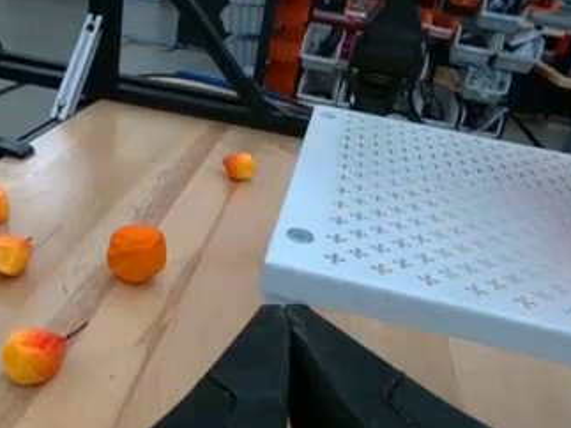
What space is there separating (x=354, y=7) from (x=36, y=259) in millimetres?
2633

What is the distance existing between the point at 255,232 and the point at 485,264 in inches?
12.00

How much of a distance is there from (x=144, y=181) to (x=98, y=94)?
10.81 inches

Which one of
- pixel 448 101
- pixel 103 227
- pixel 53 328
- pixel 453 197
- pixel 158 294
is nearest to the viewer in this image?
pixel 453 197

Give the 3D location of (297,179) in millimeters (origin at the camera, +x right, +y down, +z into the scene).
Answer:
(5, -15, 257)

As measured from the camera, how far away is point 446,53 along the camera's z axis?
2473 mm

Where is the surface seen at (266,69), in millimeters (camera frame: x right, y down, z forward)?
(-112, -765, 3062)

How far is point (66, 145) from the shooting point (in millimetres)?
606

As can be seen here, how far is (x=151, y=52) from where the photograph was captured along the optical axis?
483.4cm

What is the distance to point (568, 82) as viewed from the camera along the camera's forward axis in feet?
7.589

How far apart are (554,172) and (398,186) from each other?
11.9cm

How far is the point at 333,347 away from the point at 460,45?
2503 millimetres

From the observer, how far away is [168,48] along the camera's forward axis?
502.1 centimetres

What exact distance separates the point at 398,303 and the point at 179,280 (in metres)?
0.253

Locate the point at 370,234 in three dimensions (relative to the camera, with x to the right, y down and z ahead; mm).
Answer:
(31, 8, 220)

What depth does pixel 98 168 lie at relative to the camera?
1.849 ft

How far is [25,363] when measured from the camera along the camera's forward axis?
0.284 meters

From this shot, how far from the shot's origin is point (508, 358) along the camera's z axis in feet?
1.333

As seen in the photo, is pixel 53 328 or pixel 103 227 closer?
pixel 53 328

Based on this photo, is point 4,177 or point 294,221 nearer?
point 294,221

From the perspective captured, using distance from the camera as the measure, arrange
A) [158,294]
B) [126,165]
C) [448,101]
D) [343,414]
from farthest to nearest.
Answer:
[448,101], [126,165], [158,294], [343,414]

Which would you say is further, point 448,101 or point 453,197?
point 448,101

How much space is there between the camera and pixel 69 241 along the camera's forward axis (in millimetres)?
432
